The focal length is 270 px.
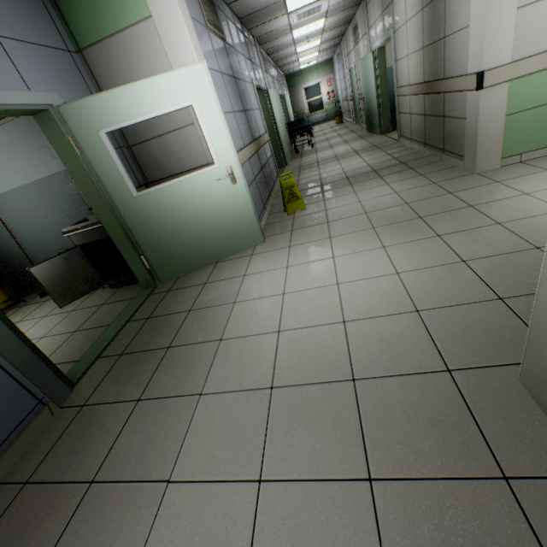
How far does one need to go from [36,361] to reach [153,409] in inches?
39.6

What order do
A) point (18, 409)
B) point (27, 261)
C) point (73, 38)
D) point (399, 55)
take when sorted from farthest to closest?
point (399, 55) > point (27, 261) > point (73, 38) > point (18, 409)

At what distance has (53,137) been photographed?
268 cm

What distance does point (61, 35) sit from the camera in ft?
9.38

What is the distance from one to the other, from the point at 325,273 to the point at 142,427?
1.88 metres

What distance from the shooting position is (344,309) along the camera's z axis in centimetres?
212

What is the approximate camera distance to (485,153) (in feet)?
11.5

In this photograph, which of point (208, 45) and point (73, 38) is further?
point (208, 45)

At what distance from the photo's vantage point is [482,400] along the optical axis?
130cm

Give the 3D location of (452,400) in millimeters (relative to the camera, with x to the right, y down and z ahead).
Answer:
(877, 622, 1340)

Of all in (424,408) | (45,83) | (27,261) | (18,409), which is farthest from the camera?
(27,261)

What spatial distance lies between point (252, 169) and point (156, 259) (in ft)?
7.06

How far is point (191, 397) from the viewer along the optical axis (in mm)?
1832

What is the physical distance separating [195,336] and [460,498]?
1974 mm

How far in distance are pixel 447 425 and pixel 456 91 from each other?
4.21 m

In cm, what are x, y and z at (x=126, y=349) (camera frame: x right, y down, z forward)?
(-137, 70, 255)

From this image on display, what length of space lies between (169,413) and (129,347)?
1.05 metres

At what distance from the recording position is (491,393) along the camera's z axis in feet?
4.31

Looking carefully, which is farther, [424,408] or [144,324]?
[144,324]

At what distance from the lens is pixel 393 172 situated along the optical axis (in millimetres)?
4734

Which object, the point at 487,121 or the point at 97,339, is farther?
the point at 487,121

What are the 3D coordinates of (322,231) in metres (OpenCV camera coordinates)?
(0.63, -0.54, 3.51)

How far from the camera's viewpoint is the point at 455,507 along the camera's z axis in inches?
40.2
